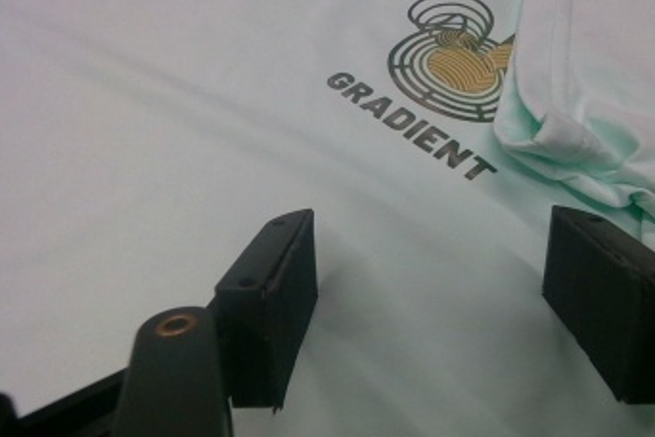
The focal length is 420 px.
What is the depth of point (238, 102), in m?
0.143
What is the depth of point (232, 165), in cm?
12.9
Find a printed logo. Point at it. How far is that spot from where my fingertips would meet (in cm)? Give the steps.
Where the fingertips would meet: at (424, 231), depth: about 11.2 cm
Printed logo: at (447, 64), depth: about 15.0 cm
Ahead = object depth - fingertip depth = 15.0 - 11.2 = 3.8 cm
Right of the fingertips: about 1.1 cm
Down from the fingertips: about -5.8 cm
Total distance = sqrt(ahead^2 + right^2 + down^2) = sqrt(3.8^2 + 1.1^2 + (-5.8)^2) = 7.0 cm
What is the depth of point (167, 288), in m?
0.108
